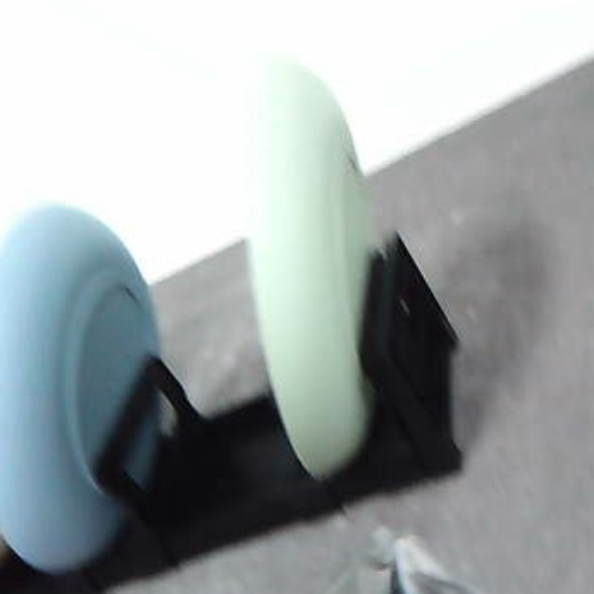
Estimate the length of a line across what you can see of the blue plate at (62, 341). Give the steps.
Actual span ≈ 18.0 cm
Opposite edges: (20, 555), (91, 218)
Span in pixels = √((91 - 20)² + (555 - 218)²) = 344 px
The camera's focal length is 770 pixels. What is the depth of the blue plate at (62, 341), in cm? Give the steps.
Depth = focal length · actual span / span in pixels = 770 · 18.0 / 344 = 40.3 cm
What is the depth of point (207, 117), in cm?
76.1
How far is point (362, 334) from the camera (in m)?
0.353
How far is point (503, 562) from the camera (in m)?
0.332
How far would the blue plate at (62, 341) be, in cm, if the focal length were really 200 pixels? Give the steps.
Depth = focal length · actual span / span in pixels = 200 · 18.0 / 344 = 10.5 cm
